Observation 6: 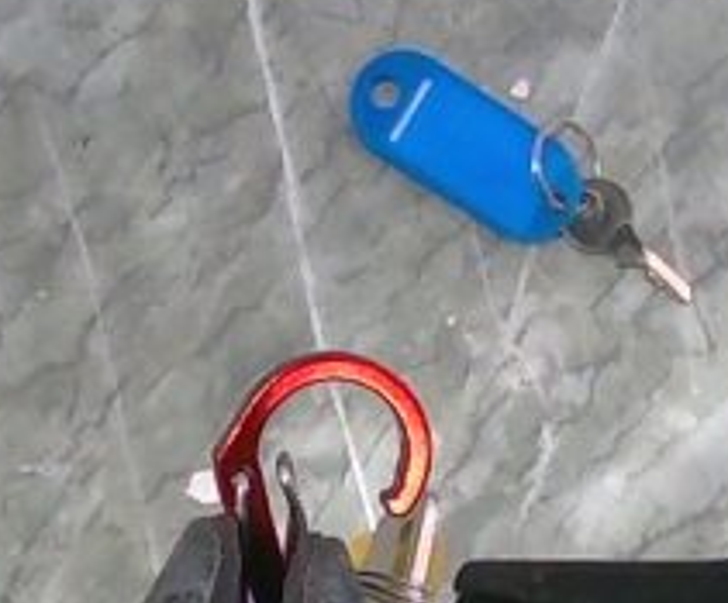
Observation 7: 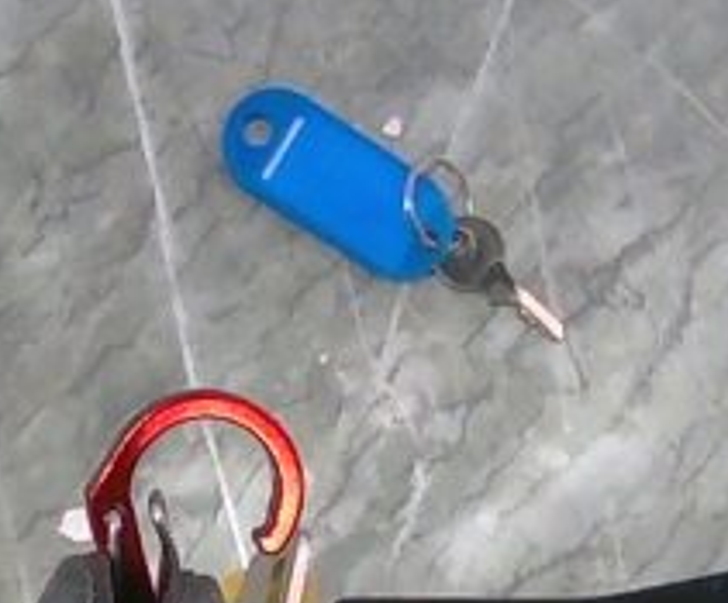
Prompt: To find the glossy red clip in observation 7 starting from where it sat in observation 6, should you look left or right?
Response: left

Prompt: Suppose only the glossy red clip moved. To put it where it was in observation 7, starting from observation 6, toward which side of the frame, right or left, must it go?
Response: left

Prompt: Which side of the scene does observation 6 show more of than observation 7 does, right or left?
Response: left

